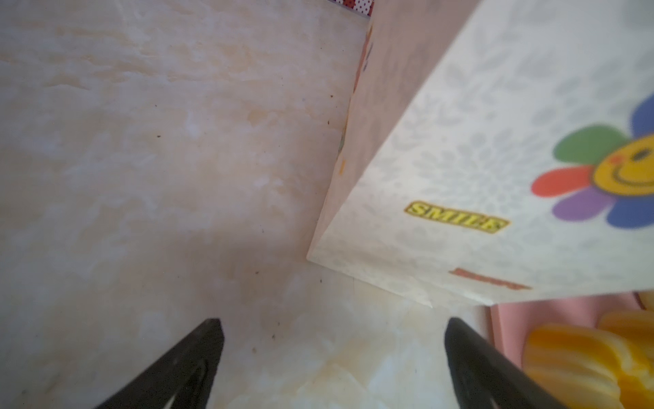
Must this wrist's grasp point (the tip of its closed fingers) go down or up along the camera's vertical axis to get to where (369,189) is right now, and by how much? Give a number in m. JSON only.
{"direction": "up", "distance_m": 0.055}

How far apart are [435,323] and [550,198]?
150mm

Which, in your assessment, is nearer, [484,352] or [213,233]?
[484,352]

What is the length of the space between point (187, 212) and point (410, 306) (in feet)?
0.60

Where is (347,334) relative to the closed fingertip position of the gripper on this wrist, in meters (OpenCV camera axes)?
(0.012, 0.035, 0.067)

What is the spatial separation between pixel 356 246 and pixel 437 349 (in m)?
0.12

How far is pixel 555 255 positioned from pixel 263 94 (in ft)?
0.79

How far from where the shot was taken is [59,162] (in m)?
0.16

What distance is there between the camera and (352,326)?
0.16 metres

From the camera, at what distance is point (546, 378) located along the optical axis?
0.17 metres

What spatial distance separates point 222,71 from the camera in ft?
0.75

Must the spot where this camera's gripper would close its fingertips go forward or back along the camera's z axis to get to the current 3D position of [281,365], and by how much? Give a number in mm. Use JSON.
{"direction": "forward", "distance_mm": 49}

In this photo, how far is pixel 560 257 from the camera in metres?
0.08

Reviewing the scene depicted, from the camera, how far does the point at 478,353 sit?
72 millimetres

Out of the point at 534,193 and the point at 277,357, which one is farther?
the point at 277,357

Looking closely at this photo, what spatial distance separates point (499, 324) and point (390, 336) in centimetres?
9.6

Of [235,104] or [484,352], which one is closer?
[484,352]

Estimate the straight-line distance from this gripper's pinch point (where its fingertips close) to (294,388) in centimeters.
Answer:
7.6

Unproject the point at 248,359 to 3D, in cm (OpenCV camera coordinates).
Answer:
(-5.1, 9.0, 14.1)

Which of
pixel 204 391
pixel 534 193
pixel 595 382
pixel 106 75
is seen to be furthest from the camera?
pixel 106 75

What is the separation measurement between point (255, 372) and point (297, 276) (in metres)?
0.06

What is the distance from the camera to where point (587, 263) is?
0.262 ft

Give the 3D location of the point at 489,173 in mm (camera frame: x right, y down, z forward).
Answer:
(42, -7, 61)

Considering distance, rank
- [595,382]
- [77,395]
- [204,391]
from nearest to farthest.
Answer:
[204,391]
[77,395]
[595,382]

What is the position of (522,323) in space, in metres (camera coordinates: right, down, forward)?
(0.165, 0.098, 0.198)

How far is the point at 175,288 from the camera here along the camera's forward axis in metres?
0.15

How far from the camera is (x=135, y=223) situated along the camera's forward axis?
0.15m
